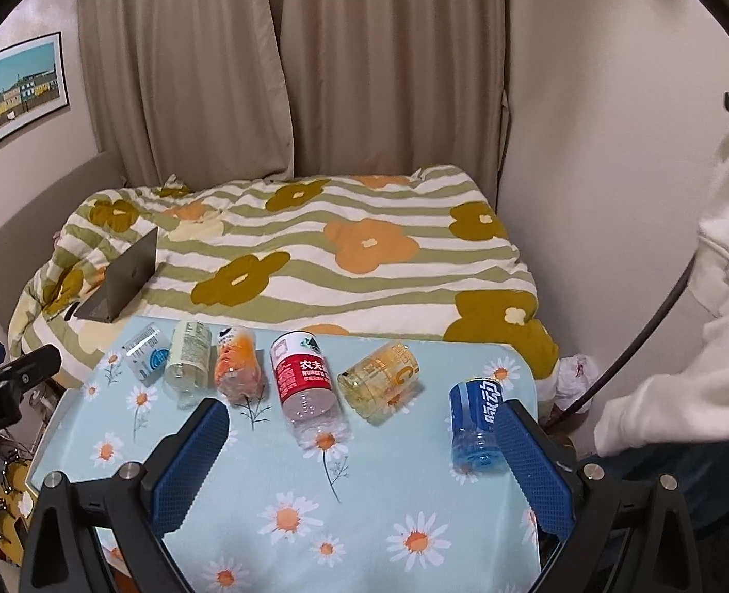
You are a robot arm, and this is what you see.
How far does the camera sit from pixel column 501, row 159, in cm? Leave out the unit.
130.0
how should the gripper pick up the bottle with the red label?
close the jaws gently around its sides, since a plastic bottle can squash if squeezed too hard.
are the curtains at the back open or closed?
closed
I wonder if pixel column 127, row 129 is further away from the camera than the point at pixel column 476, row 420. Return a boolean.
True
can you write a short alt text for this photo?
a row of drink containers on a daisy-print tablecloth, with a gripper in front and a bed behind.
